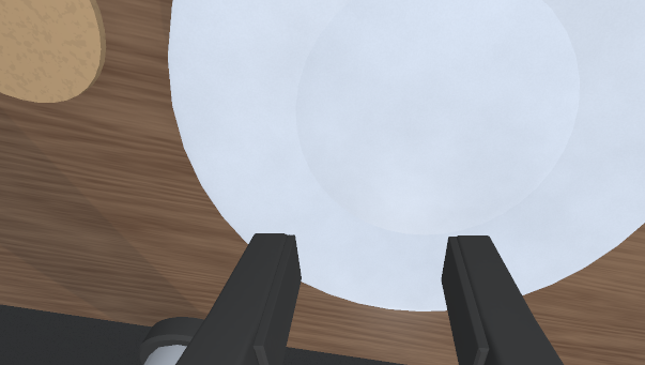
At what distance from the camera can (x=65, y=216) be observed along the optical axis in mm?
265

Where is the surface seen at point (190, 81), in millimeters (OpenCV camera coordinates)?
(-57, -44, 174)

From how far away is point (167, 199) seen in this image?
24.3 cm

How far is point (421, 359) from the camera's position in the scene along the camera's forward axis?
30.2 centimetres

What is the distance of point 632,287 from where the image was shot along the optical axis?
0.223 metres

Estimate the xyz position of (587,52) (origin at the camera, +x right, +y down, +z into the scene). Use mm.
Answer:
(120, -58, 151)

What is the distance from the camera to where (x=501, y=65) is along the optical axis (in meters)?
0.162

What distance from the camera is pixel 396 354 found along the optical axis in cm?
30.3

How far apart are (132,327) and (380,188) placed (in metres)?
1.755

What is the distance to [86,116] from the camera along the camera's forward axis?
21.9cm

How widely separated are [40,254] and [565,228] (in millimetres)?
362

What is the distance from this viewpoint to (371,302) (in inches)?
9.25

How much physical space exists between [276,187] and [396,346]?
18.7cm
